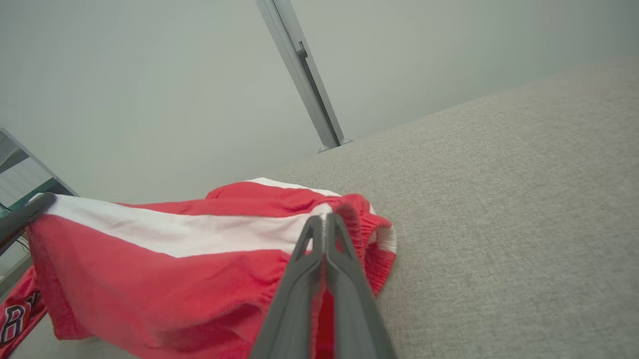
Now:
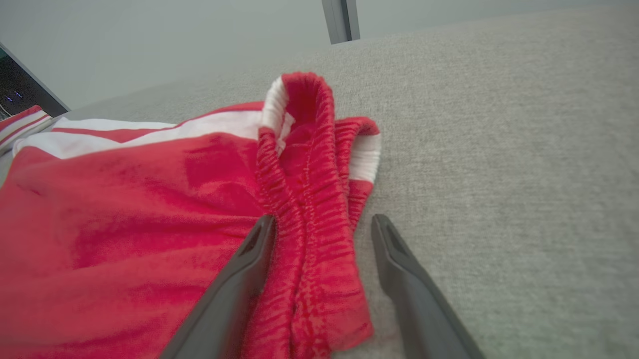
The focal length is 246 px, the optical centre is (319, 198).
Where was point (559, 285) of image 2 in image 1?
[447, 264]
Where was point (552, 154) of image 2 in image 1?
[444, 204]
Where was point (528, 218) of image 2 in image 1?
[433, 237]
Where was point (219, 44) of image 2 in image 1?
[237, 157]
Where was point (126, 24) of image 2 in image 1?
[165, 154]
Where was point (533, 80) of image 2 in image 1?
[438, 164]
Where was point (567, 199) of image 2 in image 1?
[451, 225]
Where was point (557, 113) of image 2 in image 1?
[448, 182]
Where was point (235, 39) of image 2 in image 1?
[249, 152]
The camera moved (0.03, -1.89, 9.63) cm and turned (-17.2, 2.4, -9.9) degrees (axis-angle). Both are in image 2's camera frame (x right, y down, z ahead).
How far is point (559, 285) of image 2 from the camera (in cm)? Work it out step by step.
Same point in image 1: (447, 264)
Lens distortion: too large to triangulate
Depth by eye ≈ 6.8 cm
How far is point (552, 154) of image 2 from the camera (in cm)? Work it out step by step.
Same point in image 1: (444, 204)
Lens distortion: too large to triangulate
Depth by eye ≈ 9.5 cm
